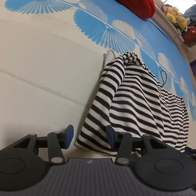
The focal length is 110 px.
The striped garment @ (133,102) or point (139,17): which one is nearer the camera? the striped garment @ (133,102)
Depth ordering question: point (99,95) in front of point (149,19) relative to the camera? yes
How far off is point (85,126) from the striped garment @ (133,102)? about 10.1cm
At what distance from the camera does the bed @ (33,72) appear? about 19.0cm
